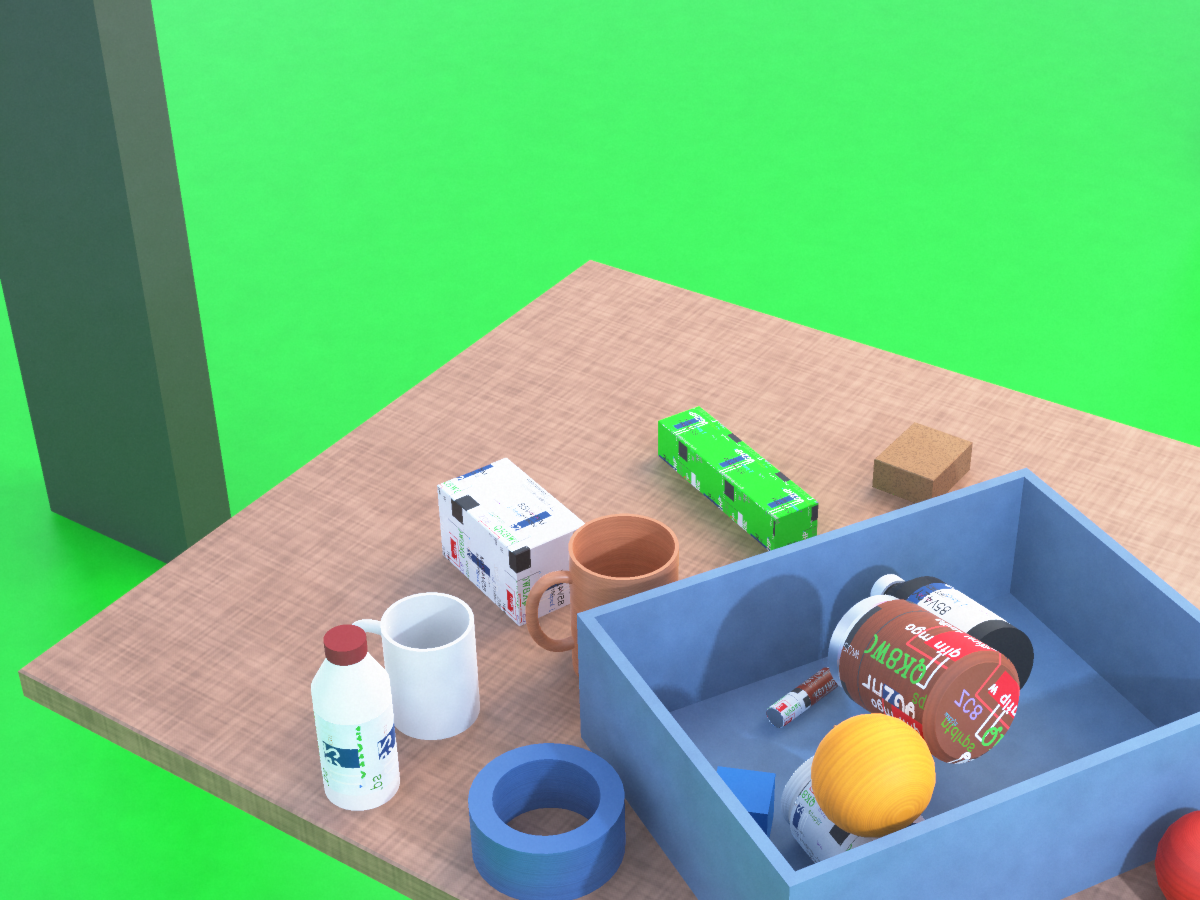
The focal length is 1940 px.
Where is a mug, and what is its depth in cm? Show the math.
Pixel: (430, 675)
Edge pixels: (403, 598), (460, 732)
Size in pixels = sqrt((460 - 403)**2 + (732 - 598)**2) = 146 px
True size ~ 11.1 cm
Distance from the camera = focal length * true size / size in pixels = 1940 * 11.1 / 146 = 147.5 cm
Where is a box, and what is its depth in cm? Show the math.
Pixel: (737, 479)
Edge pixels: (715, 504), (757, 453)
Size in pixels = sqrt((757 - 715)**2 + (504 - 453)**2) = 66 px
True size ~ 5.8 cm
Distance from the camera = focal length * true size / size in pixels = 1940 * 5.8 / 66 = 170.5 cm
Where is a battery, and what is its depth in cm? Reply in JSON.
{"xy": [801, 698], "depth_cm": 148.3}
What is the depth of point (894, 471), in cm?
172.1
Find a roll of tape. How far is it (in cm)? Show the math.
Pixel: (553, 856)
Edge pixels: (470, 821), (624, 821)
Size in pixels = 624 - 470 = 154 px
True size ~ 10.6 cm
Distance from the camera = focal length * true size / size in pixels = 1940 * 10.6 / 154 = 133.5 cm
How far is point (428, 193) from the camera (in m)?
4.041
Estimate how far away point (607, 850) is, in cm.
134.1
